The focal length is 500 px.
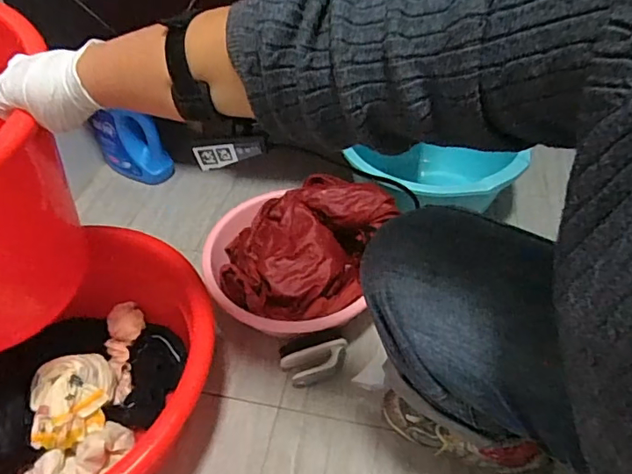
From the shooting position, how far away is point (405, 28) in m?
0.289

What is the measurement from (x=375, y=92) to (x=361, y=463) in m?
0.577

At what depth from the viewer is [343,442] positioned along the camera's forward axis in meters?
0.732

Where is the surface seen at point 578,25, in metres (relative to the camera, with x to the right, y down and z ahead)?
(0.121, -0.098, 0.236)

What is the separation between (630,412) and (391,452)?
54.9 cm

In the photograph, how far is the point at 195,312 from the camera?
686 mm

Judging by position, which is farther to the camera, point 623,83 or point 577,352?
point 577,352

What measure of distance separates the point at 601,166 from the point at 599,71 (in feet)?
0.139

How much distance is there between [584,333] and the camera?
256mm

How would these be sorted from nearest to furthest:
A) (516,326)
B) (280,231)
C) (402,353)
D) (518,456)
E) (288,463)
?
(516,326), (402,353), (518,456), (288,463), (280,231)

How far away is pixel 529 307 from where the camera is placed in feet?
1.349

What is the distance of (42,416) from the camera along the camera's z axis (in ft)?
2.224

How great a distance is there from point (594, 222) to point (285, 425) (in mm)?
607

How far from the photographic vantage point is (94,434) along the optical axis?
0.690 meters

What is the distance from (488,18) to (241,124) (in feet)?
0.677

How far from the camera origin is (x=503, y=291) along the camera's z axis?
0.419m

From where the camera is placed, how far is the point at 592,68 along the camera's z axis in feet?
0.721

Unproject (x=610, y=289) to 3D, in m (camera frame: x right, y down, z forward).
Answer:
(0.137, 0.024, 0.235)

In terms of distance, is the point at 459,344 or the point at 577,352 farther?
the point at 459,344

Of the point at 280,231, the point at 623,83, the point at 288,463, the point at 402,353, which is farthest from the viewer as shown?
the point at 280,231

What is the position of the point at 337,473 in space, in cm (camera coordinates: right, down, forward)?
(3.0, 33.3, 70.3)

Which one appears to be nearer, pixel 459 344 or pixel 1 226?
pixel 459 344

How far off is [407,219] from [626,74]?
25.9 centimetres
